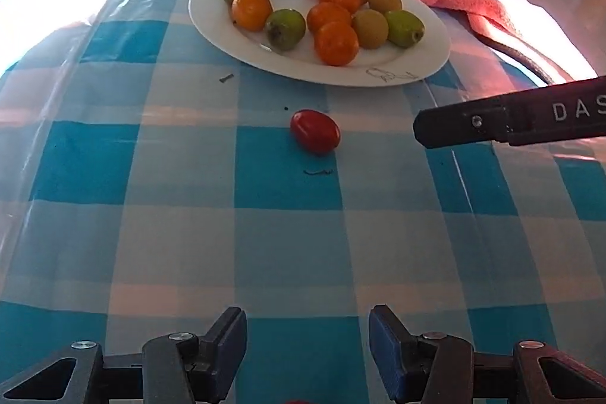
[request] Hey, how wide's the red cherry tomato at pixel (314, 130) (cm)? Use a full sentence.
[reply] In reality, the red cherry tomato at pixel (314, 130) is 2.9 cm wide.
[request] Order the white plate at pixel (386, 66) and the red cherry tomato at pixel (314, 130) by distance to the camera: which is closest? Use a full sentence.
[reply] Weighing the white plate at pixel (386, 66) against the red cherry tomato at pixel (314, 130) for camera distance, the nearer is the red cherry tomato.
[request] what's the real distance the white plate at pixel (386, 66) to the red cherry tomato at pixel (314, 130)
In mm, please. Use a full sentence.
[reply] A straight line from the white plate at pixel (386, 66) to the red cherry tomato at pixel (314, 130) would be 92 mm long.
